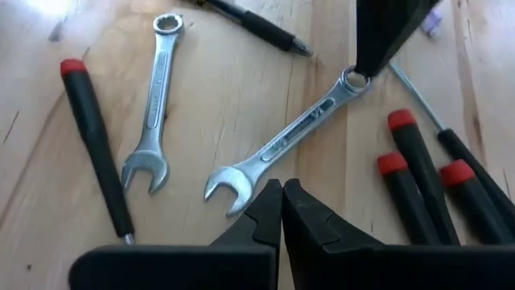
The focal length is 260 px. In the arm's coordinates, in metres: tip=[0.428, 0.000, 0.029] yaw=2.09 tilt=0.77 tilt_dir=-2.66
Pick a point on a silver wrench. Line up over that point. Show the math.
Silver wrench: pixel (281, 141)
Going straight down, the gripper lands at: (275, 208)
Error right in the picture ≈ 0.004 m
Error up in the picture ≈ 0.039 m
Picture right, in the arm's axes = (cos(yaw), sin(yaw)) = (cos(2.09), sin(2.09)) = (-0.496, 0.868)
Picture up, in the arm's axes = (-sin(yaw), cos(yaw)) = (-0.868, -0.496)
Move = error right * picture right + error up * picture up = 0.004 * (-0.496, 0.868) + 0.039 * (-0.868, -0.496) = (-0.036, -0.016) m
New position = tip + move = (0.428, 0.000) + (-0.036, -0.016) = (0.392, -0.016) m
Distance to move = sqrt((-0.036)^2 + (-0.016)^2) = 0.039 m
Lined up before moving (within 0.02 m)? 0.039 >= 0.02, so no
